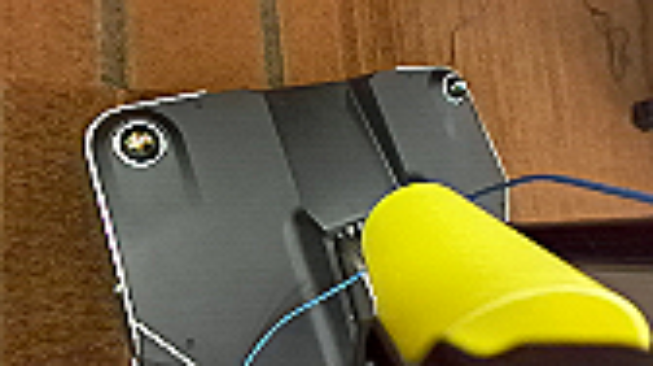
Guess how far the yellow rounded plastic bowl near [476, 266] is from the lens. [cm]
11.4 cm
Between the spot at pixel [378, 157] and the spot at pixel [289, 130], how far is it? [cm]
16.1 cm
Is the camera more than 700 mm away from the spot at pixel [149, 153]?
no
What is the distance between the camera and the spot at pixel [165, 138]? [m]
0.416 m
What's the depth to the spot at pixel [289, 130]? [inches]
19.1 in
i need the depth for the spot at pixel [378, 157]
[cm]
56.8 cm
